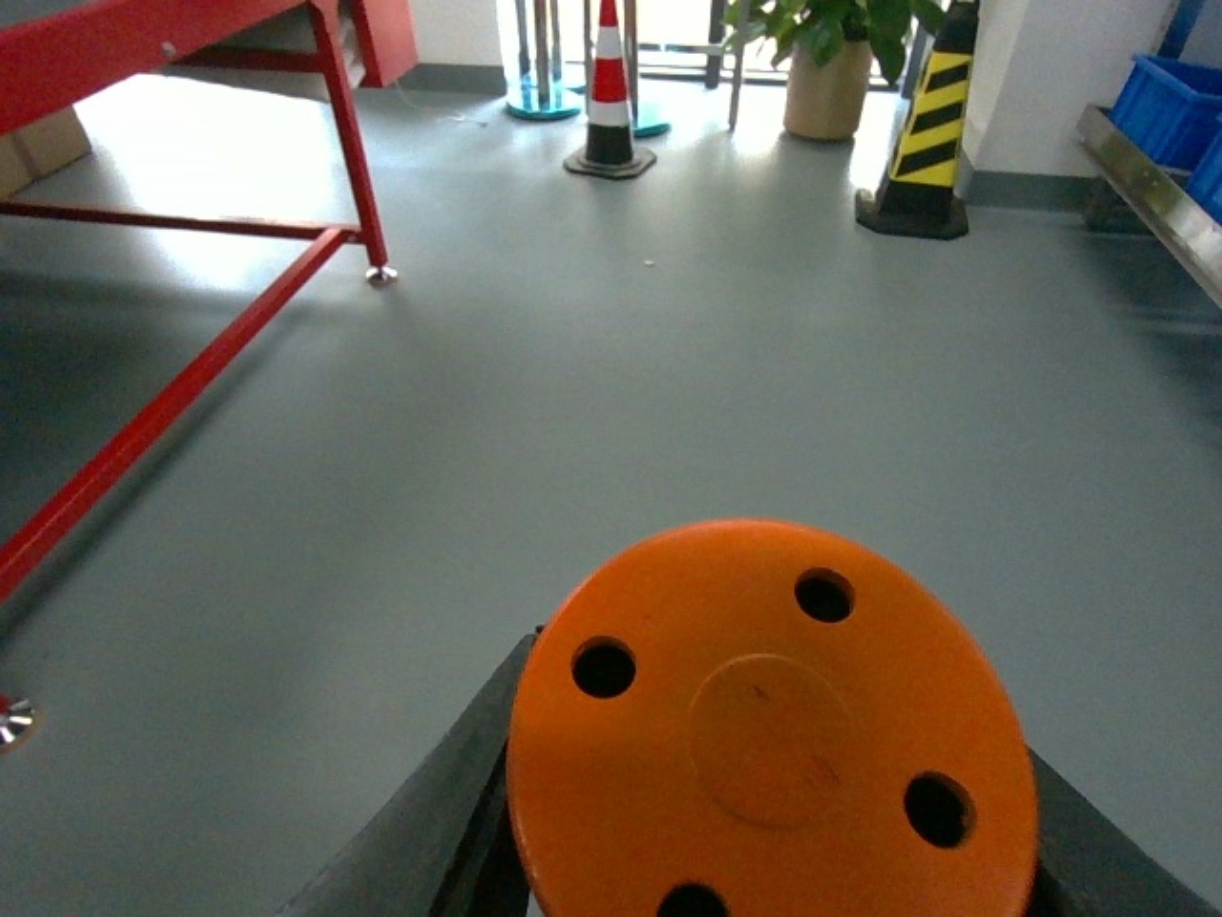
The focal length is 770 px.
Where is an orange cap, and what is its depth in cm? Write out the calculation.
Position in the image: (764, 734)
Edges: (510, 718), (1018, 718)
Apparent size = 1018 - 510 = 508 px
Physical size ~ 4.4 cm
Depth = focal length * physical size / apparent size = 770 * 4.4 / 508 = 6.7 cm
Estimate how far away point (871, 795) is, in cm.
6.5
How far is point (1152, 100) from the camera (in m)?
1.916
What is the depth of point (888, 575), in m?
0.072
